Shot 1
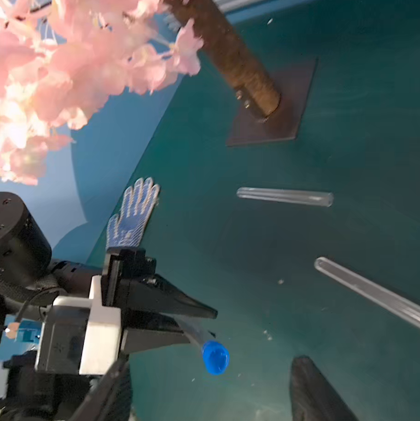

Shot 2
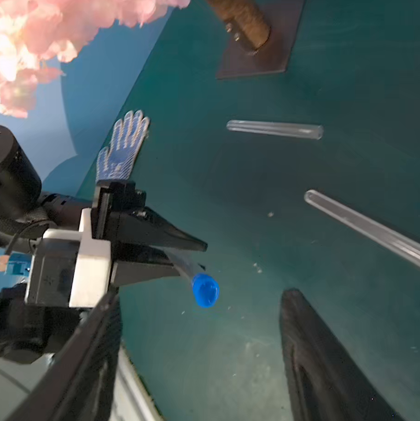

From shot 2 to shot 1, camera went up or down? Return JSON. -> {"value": "up"}
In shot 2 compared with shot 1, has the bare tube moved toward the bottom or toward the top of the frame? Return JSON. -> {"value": "toward the top"}
